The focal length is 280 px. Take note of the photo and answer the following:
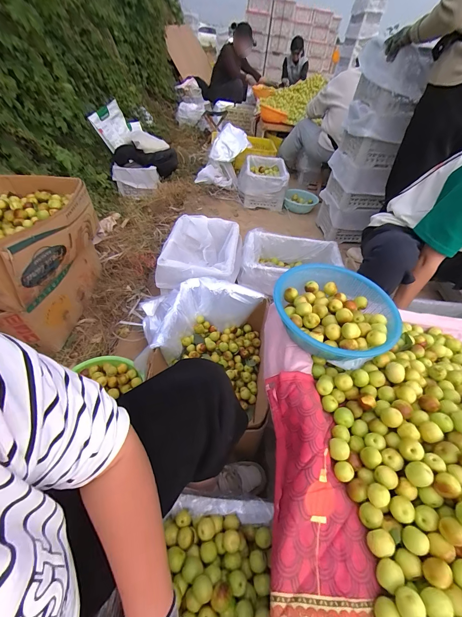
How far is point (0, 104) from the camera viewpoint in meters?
1.827

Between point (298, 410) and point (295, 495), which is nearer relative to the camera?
point (295, 495)

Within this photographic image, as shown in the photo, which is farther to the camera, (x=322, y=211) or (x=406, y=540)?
(x=322, y=211)

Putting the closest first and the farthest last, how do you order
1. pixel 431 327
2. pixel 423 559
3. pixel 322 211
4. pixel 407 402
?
pixel 423 559 → pixel 407 402 → pixel 431 327 → pixel 322 211

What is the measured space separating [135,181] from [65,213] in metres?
1.499

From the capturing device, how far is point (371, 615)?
1.209 feet

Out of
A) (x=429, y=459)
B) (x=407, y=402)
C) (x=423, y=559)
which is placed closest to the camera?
(x=423, y=559)

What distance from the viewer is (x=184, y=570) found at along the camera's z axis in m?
0.492

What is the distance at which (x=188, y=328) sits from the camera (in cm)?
107.1

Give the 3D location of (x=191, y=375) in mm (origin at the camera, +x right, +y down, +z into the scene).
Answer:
(-67, 115, 483)

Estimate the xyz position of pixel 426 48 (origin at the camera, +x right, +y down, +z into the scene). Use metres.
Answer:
(0.748, -0.998, 1.084)

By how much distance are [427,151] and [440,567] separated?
1.430 meters

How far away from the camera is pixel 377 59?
1205 millimetres

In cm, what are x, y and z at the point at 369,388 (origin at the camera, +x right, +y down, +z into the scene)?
(28.0, 16.2, 57.3)

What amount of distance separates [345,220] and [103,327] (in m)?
1.468

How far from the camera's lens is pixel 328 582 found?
0.383m

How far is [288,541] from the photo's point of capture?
15.87 inches

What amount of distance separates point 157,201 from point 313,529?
2.031m

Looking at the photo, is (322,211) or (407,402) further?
(322,211)

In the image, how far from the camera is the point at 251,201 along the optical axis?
215.4 cm

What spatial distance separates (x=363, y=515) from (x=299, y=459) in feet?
0.381

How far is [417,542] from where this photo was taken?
40.1 cm

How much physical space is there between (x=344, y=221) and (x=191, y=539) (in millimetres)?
1709
